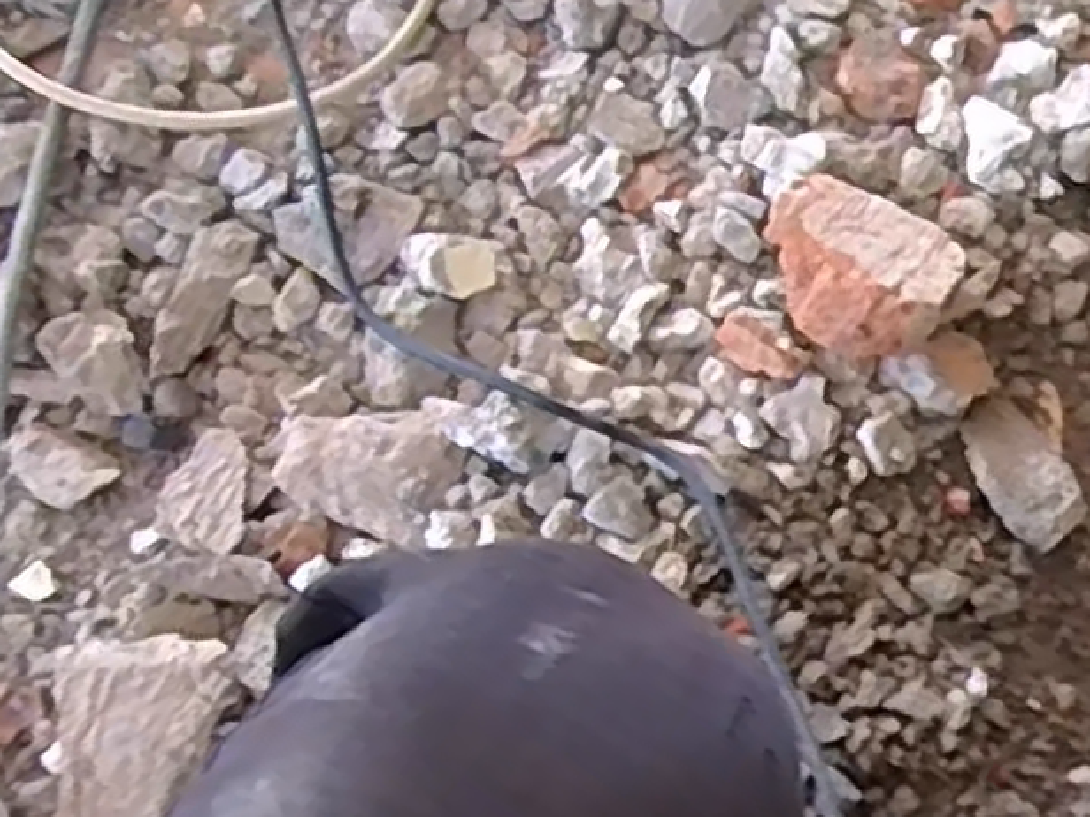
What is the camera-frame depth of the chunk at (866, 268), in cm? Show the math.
Edges: (765, 230), (943, 319)
Actual size parallel to the image plane ≈ 9.8 cm
Size in the image = √((943 - 765)² + (319 - 230)²) = 199 px
Focal length ≈ 1300 px
Distance = focal length × actual size / size in the image = 1300 × 9.8 / 199 = 64.0 cm
